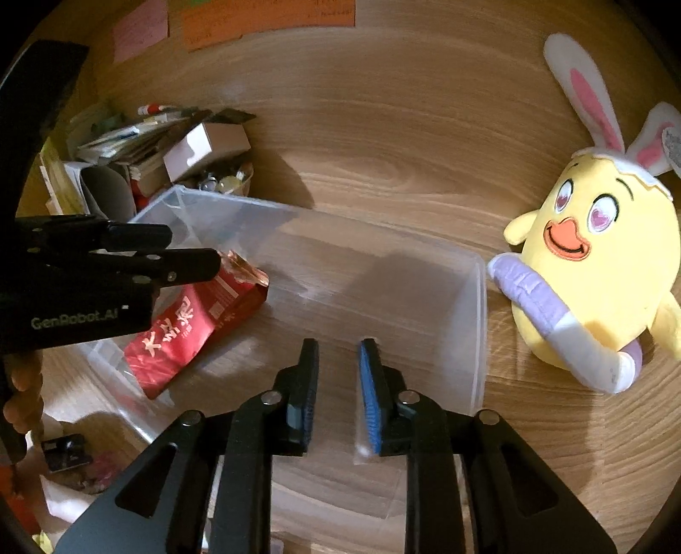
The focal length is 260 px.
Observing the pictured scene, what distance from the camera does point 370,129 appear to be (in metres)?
0.222

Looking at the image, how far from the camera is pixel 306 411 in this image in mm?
73

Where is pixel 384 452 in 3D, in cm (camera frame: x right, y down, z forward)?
(1.4, 4.9, 6.3)

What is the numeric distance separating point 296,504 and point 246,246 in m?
0.198

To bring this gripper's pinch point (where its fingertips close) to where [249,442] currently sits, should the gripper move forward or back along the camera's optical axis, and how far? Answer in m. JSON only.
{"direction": "back", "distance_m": 0.073}

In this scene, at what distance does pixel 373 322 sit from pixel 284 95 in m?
0.237

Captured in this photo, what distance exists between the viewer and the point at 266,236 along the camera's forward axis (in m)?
0.196

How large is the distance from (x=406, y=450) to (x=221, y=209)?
202mm

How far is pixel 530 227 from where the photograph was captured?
0.658ft

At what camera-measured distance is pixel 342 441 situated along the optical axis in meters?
0.141

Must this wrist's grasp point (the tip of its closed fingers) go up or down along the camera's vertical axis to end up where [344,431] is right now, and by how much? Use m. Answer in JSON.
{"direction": "down", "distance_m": 0.056}

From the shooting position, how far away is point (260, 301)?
200 mm

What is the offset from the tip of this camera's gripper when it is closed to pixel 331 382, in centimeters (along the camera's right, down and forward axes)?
(-0.4, 3.0, 3.9)

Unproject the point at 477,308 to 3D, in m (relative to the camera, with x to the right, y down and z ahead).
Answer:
(0.073, 0.013, 0.121)

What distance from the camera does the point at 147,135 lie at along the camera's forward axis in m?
0.180

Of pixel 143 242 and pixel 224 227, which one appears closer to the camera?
pixel 143 242

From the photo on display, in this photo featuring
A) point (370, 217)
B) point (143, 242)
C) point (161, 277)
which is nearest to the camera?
point (161, 277)

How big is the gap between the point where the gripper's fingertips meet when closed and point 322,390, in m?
0.050

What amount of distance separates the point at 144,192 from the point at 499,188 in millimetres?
382

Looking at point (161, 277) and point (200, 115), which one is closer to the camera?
point (161, 277)

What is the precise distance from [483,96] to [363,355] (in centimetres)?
23.2

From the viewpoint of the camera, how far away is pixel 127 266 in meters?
0.080

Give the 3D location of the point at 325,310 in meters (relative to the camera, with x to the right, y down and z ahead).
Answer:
(-0.008, 0.022, 0.208)

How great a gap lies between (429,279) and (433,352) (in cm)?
5.6

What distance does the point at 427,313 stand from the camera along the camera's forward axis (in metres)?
0.195

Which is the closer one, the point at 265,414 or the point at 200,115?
the point at 265,414

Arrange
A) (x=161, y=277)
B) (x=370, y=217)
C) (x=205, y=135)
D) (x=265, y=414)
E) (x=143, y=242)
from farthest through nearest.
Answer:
(x=370, y=217) → (x=205, y=135) → (x=143, y=242) → (x=161, y=277) → (x=265, y=414)
